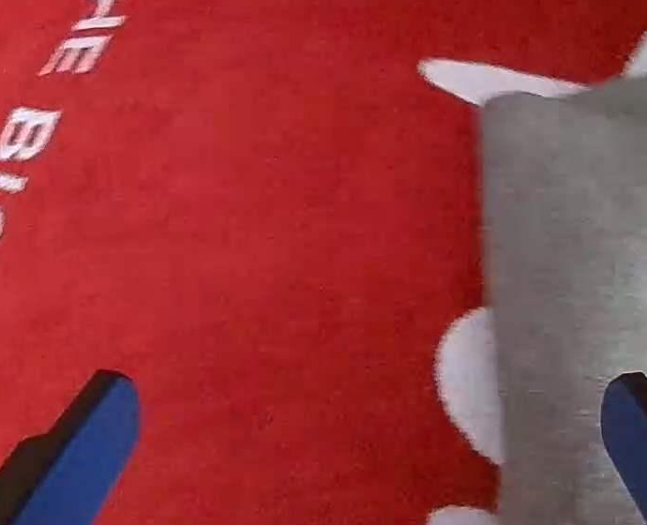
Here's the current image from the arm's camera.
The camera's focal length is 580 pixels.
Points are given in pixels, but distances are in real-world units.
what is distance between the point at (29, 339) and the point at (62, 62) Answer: 12.7 cm or so.
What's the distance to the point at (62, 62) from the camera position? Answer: 24.1 cm, roughly.
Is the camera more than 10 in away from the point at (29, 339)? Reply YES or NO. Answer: NO.
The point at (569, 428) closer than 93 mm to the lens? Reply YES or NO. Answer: NO.
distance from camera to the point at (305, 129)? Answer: The depth is 21.6 cm.
